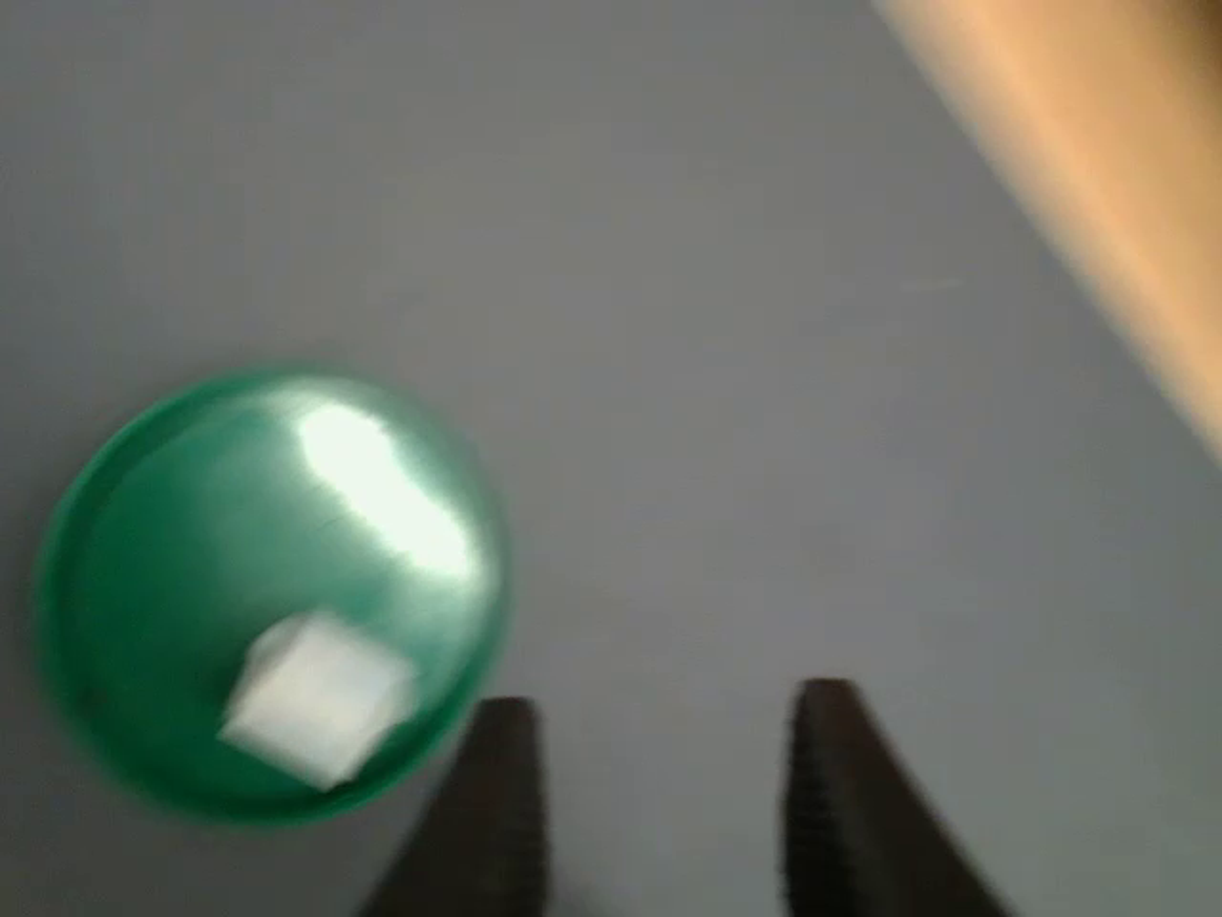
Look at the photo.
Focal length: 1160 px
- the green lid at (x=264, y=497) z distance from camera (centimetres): 22.7
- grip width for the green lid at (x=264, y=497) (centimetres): 8.8
